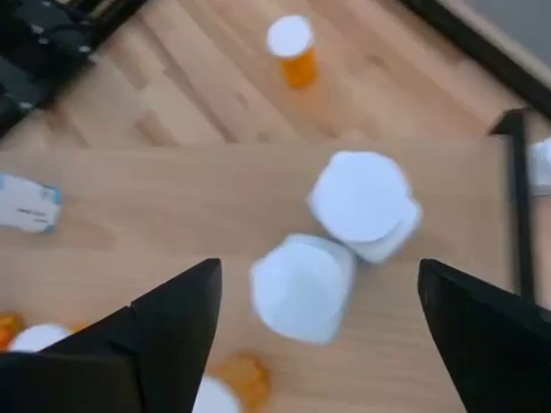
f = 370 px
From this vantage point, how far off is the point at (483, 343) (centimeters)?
Roughly 7.5 cm from the viewpoint.
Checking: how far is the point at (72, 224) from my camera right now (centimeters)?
Depth: 28.9 cm.
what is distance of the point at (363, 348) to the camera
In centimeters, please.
Depth: 21.9 cm.
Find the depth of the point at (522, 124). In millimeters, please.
It's roughly 187 mm from the lens.
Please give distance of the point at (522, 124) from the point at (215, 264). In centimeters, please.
They're about 17.8 cm apart.
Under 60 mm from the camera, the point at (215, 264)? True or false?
false
